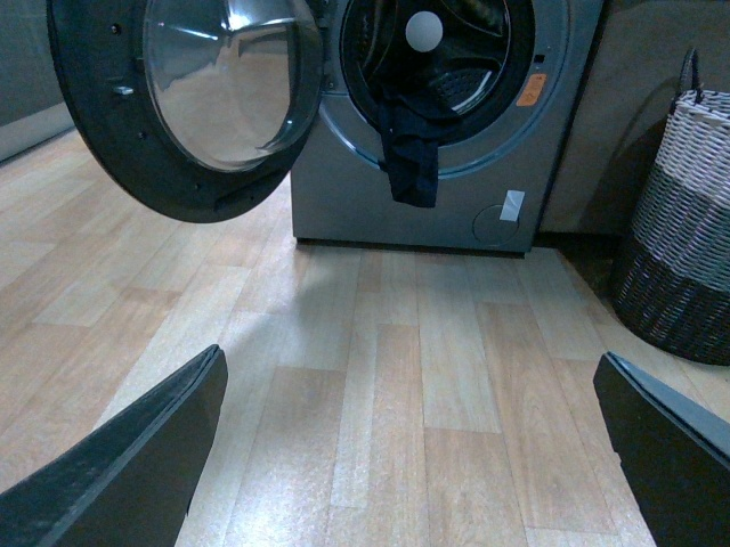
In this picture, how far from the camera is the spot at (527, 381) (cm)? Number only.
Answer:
84.3
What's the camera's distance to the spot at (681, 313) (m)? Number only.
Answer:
0.896
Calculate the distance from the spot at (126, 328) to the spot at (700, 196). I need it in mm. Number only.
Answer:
1113
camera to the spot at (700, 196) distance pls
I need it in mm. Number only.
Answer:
813
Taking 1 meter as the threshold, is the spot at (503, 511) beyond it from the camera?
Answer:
No.
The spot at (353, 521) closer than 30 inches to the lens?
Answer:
Yes.
